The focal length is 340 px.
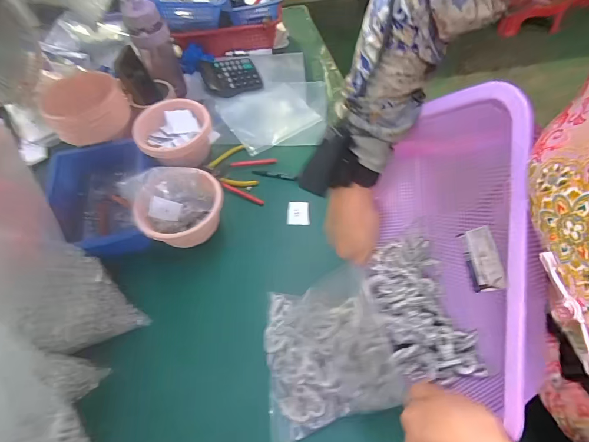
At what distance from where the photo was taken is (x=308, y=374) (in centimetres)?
47.0

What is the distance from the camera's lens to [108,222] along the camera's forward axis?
2.276 ft

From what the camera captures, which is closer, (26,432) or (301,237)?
(26,432)

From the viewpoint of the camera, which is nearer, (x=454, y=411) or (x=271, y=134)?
(x=454, y=411)

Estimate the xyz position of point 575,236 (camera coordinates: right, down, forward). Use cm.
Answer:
(17.0, 0.9, 20.7)

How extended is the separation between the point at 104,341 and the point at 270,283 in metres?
0.289

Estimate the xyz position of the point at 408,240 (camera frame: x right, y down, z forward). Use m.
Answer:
(0.150, 0.025, 0.451)

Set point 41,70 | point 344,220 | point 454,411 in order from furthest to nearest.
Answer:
point 41,70 → point 344,220 → point 454,411

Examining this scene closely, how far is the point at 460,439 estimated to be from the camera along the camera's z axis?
0.277 m

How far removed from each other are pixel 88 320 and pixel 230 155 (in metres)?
0.425

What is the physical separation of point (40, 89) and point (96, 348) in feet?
2.090

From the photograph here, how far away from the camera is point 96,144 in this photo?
71.1cm

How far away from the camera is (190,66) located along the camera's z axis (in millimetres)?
958

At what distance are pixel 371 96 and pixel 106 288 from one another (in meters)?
0.490

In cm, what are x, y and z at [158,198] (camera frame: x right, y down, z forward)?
(-24.1, -4.1, 60.3)

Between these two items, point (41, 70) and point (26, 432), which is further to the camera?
point (41, 70)

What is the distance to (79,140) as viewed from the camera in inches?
28.00

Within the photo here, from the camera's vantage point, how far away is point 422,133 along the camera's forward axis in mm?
386

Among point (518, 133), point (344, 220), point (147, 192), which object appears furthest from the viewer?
point (147, 192)

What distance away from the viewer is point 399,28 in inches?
11.60

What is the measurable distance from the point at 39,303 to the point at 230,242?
12.02 inches

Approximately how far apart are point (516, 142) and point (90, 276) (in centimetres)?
58.3

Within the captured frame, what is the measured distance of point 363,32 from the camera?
0.325 metres
